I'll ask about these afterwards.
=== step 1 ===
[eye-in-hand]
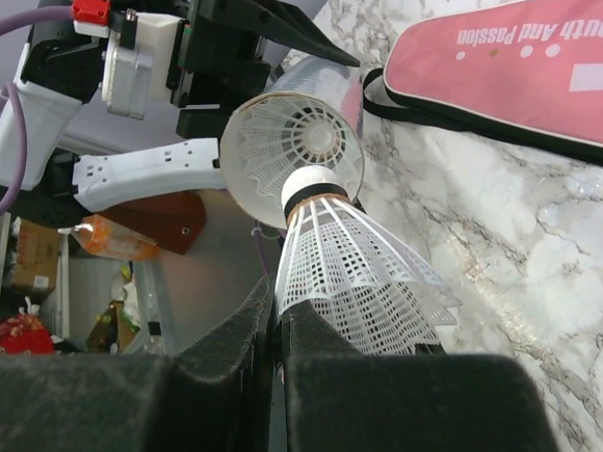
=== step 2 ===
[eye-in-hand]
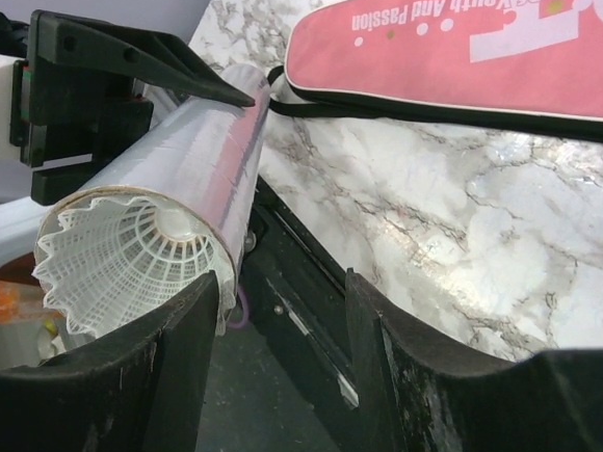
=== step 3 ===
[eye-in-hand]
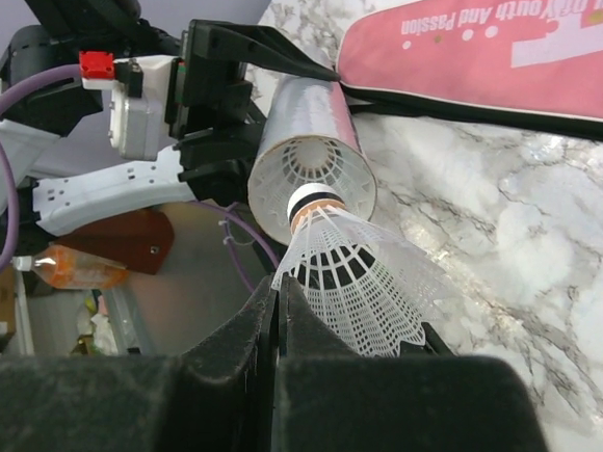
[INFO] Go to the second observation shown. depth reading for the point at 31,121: 0.225m
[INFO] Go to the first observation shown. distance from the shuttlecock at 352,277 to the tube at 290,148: 0.093m
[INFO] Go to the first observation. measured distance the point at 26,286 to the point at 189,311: 1.650m
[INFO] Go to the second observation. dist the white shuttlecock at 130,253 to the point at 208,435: 0.507m
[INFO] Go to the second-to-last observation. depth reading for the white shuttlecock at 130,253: 0.163m
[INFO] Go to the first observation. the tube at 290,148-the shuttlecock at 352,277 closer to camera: The shuttlecock
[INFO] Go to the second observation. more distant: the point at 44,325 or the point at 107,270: The point at 44,325
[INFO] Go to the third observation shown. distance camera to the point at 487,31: 0.412m
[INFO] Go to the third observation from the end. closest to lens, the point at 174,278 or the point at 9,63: The point at 9,63
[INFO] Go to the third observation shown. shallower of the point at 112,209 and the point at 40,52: The point at 40,52
